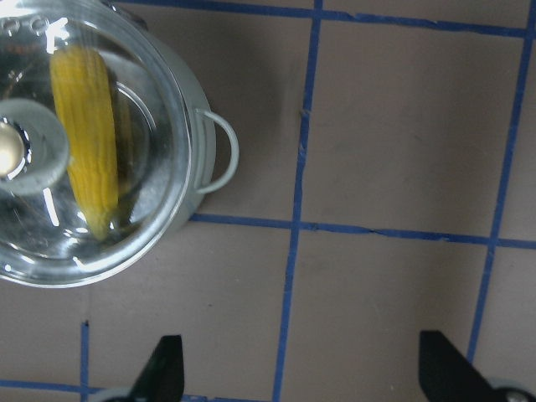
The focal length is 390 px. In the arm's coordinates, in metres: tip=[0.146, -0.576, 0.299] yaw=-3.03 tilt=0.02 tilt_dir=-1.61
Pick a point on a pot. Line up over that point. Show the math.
Pot: at (109, 121)
Going straight down, the gripper lands at: (280, 226)
Gap right in the picture ≈ -0.160 m
Gap up in the picture ≈ 0.118 m
Picture right, in the arm's axes = (cos(yaw), sin(yaw)) = (cos(-3.03), sin(-3.03)) = (-0.994, -0.111)
Picture up, in the arm's axes = (-sin(yaw), cos(yaw)) = (0.111, -0.994)
Move = gap right × picture right + gap up × picture up = -0.160 × (-0.994, -0.111) + 0.118 × (0.111, -0.994) = (0.172, -0.100) m
Goal = tip + move = (0.146, -0.576) + (0.172, -0.100) = (0.318, -0.676) m
Length of the move = √(0.172² + (-0.100)²) = 0.199 m
Lined up already (within 0.02 m)? 0.199 ≥ 0.02, so no
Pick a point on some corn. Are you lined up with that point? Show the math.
Corn: at (79, 74)
Going straight down, the gripper lands at: (280, 226)
Gap right in the picture ≈ -0.177 m
Gap up in the picture ≈ 0.156 m
Picture right, in the arm's axes = (cos(yaw), sin(yaw)) = (cos(-3.03), sin(-3.03)) = (-0.994, -0.111)
Picture up, in the arm's axes = (-sin(yaw), cos(yaw)) = (0.111, -0.994)
Move = gap right × picture right + gap up × picture up = -0.177 × (-0.994, -0.111) + 0.156 × (0.111, -0.994) = (0.193, -0.135) m
Goal = tip + move = (0.146, -0.576) + (0.193, -0.135) = (0.339, -0.711) m
Length of the move = √(0.193² + (-0.135)²) = 0.236 m
Lined up (within 0.02 m)? 0.236 ≥ 0.02, so no
